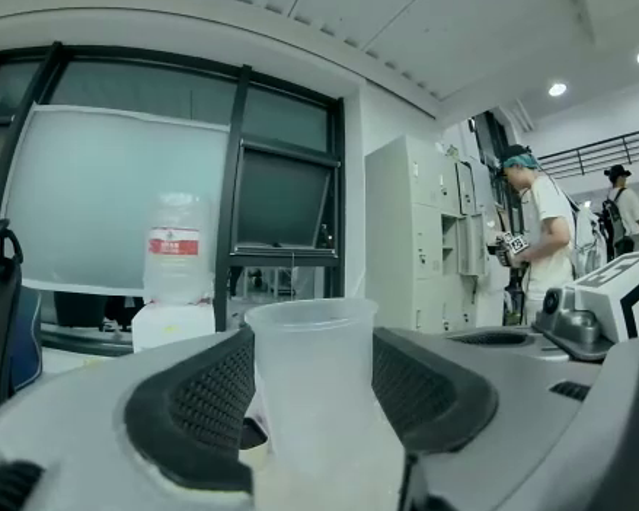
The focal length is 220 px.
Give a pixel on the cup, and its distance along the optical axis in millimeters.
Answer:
(315,385), 91 millimeters

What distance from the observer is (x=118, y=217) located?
1.08 meters

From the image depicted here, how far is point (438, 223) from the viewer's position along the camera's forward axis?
1.31 m

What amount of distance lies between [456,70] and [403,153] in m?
1.46

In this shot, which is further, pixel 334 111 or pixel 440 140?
pixel 440 140

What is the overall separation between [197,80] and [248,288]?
1.74 metres

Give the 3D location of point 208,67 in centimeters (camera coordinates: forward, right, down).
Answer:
(124.4, -88.7, -146.5)

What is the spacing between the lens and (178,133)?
1212mm

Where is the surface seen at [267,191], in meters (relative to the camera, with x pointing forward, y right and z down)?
(1.621, -0.408, -0.492)

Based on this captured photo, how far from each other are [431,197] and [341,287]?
948 millimetres

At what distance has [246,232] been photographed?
159.3 cm

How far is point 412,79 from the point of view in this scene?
1737 millimetres

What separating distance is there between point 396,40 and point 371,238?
1.72 metres

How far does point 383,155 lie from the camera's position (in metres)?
1.36

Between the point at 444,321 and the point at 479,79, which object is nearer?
the point at 444,321

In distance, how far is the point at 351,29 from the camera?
4.010 ft

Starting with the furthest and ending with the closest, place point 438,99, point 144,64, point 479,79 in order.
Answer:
point 438,99 > point 479,79 > point 144,64

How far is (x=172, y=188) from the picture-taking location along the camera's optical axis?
1234mm
